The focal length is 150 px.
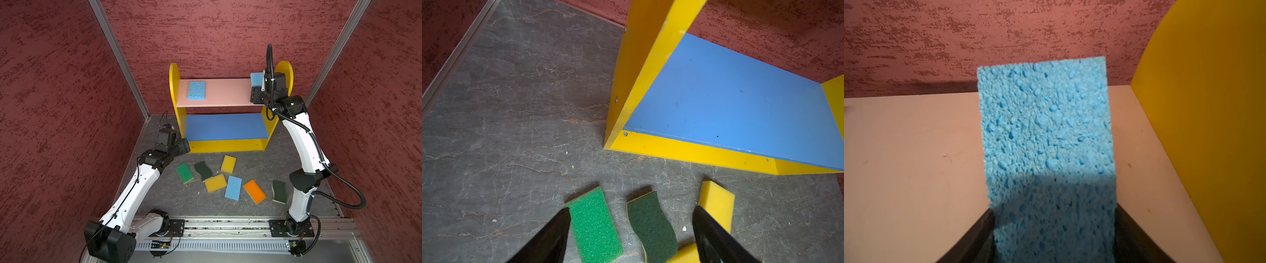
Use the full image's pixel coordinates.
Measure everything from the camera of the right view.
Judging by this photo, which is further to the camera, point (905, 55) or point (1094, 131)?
point (905, 55)

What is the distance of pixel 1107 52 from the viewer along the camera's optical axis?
1.024 feet

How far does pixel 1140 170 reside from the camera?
0.423 feet

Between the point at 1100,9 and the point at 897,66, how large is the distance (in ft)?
1.489

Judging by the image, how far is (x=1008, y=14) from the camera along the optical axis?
26.1 cm

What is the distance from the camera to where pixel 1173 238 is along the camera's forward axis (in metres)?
0.100

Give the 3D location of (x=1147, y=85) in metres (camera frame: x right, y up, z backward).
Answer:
(0.104, 0.044, -0.162)

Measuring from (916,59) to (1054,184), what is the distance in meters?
0.427

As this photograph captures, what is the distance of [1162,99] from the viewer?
0.140 metres

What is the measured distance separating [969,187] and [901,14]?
13.44 inches

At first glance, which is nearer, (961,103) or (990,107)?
(990,107)

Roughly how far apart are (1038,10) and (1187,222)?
32.0cm

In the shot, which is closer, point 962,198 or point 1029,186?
point 1029,186

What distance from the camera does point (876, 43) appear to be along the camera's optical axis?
0.305m

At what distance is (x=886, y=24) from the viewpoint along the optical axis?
0.278 meters

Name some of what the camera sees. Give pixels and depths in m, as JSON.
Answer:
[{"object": "yellow side panel", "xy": [1209, 136], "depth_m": 0.099}, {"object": "pink top board", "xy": [912, 148], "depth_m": 0.148}, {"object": "light blue sponge", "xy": [1045, 124], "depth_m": 0.081}]

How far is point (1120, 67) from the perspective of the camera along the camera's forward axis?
13.35 inches

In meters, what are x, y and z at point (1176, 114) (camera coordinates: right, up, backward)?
(0.105, 0.012, -0.125)
